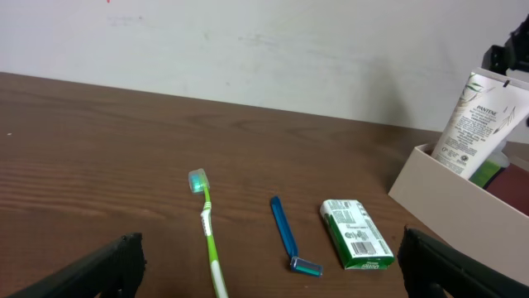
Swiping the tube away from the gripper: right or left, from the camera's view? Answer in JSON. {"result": "right"}
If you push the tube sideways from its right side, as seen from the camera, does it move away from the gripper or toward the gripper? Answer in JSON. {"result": "toward the gripper"}
